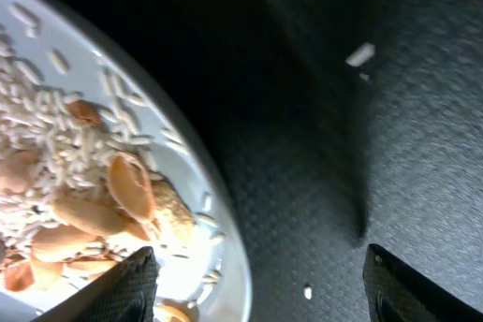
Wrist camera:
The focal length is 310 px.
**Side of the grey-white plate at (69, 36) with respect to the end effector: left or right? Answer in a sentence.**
To reach the grey-white plate at (69, 36), the hand has to go left.

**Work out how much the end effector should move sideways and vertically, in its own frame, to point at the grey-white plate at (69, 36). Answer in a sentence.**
To line the gripper up with the grey-white plate at (69, 36) in its own frame, it should move 0.047 m left and 0.066 m up.

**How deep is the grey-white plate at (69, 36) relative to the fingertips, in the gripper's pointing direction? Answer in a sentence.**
The axial distance from the jaws to the grey-white plate at (69, 36) is 0.009 m.

